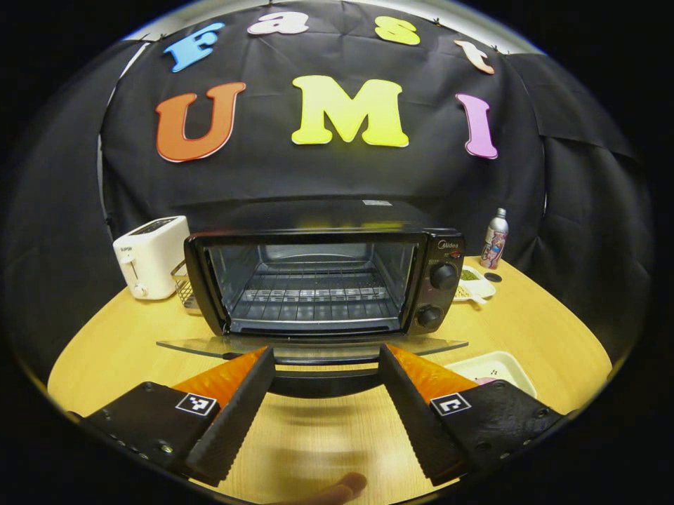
point [361, 130]/point [447, 265] closer to camera = point [447, 265]
closest between point [356, 243] and point [324, 260] = point [356, 243]
lens-to-point [476, 327] distance (mm) = 304
distance from camera to point [162, 140] (mm) = 431
